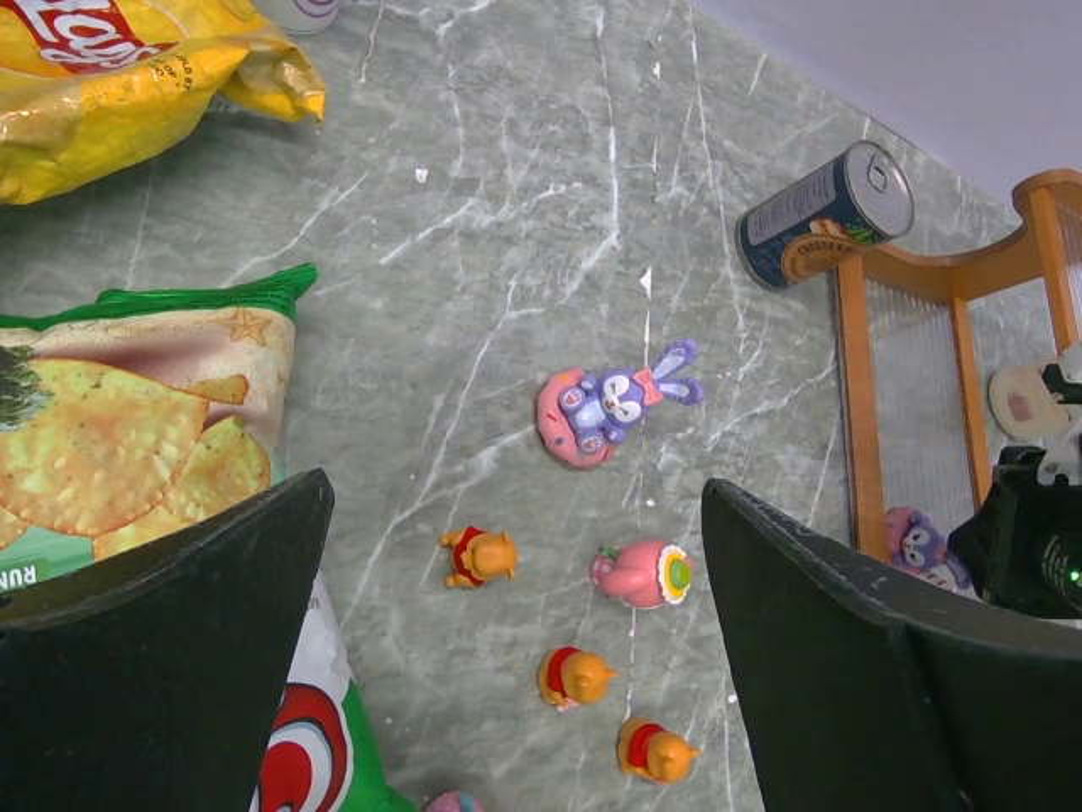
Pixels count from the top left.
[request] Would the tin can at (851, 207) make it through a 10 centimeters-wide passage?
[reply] Yes.
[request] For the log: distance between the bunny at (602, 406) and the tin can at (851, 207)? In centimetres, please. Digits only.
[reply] 22.9
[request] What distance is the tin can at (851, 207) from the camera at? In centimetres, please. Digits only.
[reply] 45.1
